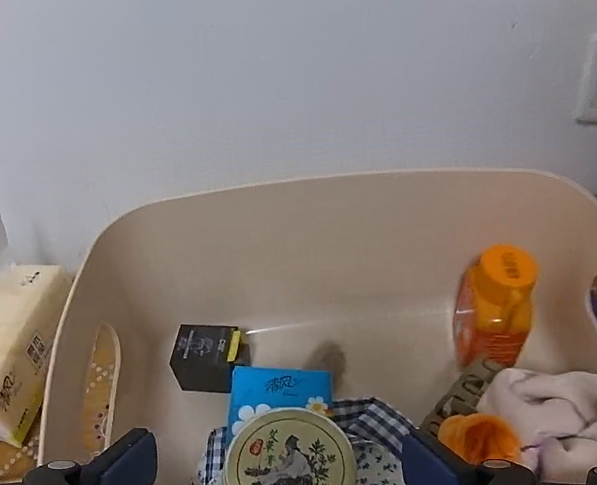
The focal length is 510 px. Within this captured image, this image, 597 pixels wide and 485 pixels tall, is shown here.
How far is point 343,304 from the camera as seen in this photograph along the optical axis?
0.350 meters

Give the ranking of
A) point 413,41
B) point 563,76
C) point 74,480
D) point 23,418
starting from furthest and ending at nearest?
point 563,76 → point 413,41 → point 23,418 → point 74,480

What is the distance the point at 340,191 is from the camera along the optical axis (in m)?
0.298

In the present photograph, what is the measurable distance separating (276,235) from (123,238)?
91 mm

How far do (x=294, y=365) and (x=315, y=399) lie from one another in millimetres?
110

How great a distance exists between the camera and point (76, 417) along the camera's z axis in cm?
20.6

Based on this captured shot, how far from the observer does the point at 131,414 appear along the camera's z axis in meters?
0.271

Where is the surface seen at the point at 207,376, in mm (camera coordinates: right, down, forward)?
(-57, 83, 307)

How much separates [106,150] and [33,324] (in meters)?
0.134

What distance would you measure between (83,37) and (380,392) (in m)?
0.302

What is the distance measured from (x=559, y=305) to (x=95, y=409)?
0.295m

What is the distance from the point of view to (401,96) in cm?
37.6

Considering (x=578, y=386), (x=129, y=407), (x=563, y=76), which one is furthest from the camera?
(x=563, y=76)

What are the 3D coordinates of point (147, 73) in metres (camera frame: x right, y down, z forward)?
(-0.100, -0.117, 0.324)

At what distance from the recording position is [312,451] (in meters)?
0.189

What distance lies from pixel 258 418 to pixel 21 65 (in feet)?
0.903

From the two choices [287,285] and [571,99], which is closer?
[287,285]

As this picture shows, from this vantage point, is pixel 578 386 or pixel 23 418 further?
pixel 23 418

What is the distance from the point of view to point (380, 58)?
13.89 inches

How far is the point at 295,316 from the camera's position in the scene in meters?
0.352

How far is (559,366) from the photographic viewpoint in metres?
0.308

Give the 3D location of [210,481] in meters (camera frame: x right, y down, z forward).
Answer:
(-0.040, 0.106, 0.208)

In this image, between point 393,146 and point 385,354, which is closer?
point 385,354
